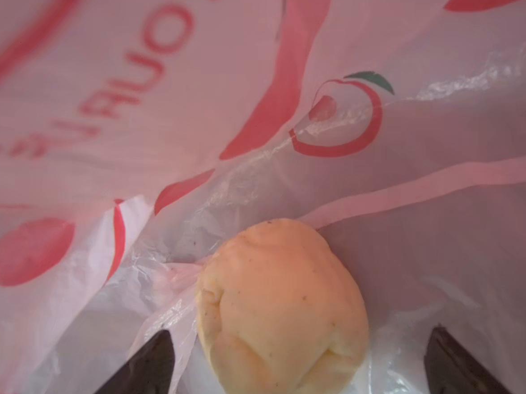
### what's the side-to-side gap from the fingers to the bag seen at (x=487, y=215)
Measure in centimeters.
Looks like 8.0 cm right.

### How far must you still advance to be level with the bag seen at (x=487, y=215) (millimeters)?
42 mm.

